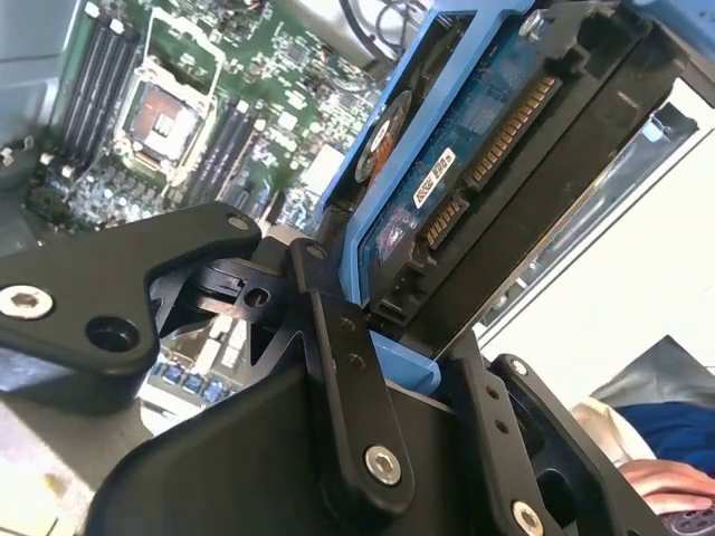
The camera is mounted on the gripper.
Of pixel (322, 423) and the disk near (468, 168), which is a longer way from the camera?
disk near (468, 168)
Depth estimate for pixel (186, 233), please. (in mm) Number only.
94
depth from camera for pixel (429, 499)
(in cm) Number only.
7.4
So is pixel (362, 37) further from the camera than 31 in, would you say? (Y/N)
N.
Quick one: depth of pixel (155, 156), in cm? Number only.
42.9
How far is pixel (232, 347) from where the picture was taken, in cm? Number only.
46.0
